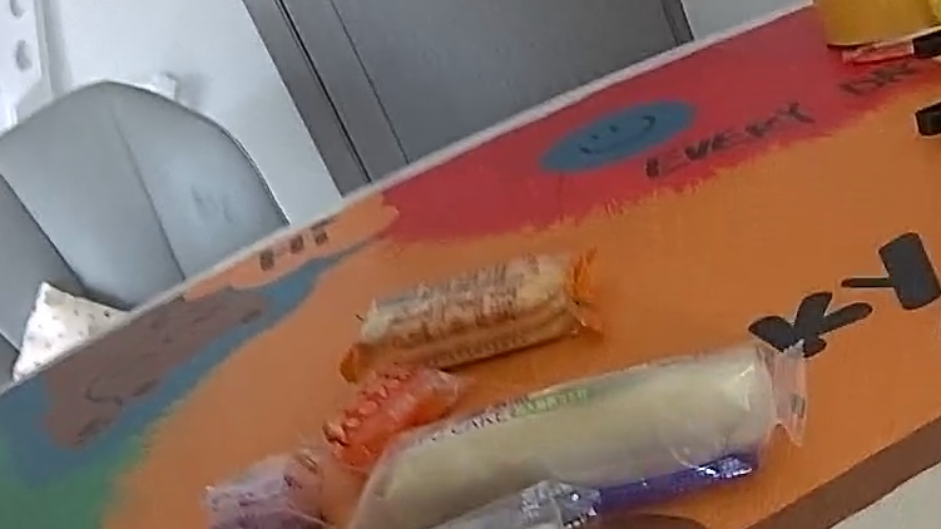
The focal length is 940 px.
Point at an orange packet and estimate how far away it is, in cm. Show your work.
Location: (524, 301)
Opposite edges: (349, 348), (587, 286)
Apparent size = sqrt((587 - 349)**2 + (348 - 286)**2) = 246 px
Actual size ~ 9.6 cm
Distance = focal length * actual size / apparent size = 940 * 9.6 / 246 = 36.7 cm
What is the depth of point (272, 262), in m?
0.596
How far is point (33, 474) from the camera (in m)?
0.479
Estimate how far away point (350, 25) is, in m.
1.887
